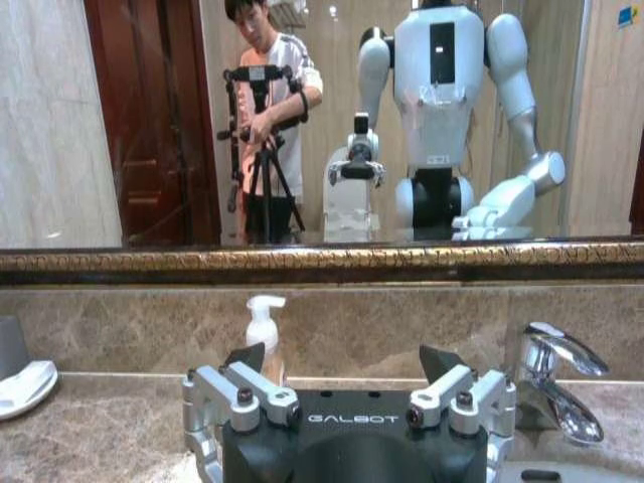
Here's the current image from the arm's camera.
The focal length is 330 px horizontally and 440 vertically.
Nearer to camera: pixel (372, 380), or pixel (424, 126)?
Pixel (372, 380)

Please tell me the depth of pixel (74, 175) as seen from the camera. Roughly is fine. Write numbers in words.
Thirty-six inches

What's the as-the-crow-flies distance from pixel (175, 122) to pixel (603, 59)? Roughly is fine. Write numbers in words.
Eighty-five inches

